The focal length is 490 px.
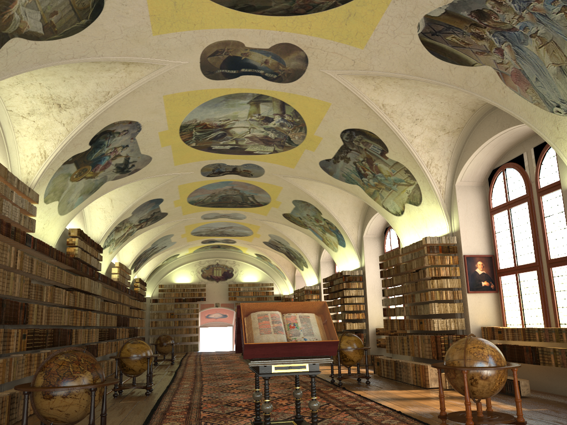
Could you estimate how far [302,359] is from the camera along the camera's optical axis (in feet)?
21.2

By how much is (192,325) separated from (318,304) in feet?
98.1

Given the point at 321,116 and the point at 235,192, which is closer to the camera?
the point at 321,116

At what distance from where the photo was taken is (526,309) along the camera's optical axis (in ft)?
38.5

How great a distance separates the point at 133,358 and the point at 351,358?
5.79 metres

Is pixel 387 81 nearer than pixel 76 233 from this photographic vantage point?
Yes

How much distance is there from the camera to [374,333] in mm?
20128

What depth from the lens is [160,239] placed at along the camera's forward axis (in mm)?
27777

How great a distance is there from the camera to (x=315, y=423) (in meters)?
6.49

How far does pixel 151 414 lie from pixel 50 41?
23.1 ft

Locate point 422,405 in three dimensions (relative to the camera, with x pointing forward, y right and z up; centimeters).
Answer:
(978, 277, -366)

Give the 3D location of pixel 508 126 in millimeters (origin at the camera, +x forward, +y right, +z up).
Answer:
(11027, 5055, 2154)

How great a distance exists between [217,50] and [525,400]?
969 centimetres

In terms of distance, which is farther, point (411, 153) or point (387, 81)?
point (411, 153)

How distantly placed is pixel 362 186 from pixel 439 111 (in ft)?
15.8

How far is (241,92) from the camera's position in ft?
41.1

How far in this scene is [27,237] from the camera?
35.6 ft

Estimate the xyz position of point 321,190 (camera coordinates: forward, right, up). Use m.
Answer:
(19.56, 1.51, 1.26)

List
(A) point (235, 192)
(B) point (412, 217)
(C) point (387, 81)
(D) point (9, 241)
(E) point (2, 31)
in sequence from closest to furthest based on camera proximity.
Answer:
(E) point (2, 31) < (D) point (9, 241) < (C) point (387, 81) < (B) point (412, 217) < (A) point (235, 192)

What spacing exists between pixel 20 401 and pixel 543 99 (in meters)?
11.1

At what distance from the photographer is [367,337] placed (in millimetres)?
20256

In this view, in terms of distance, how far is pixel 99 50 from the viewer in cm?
924

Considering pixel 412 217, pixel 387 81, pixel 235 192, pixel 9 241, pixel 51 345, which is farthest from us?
pixel 235 192
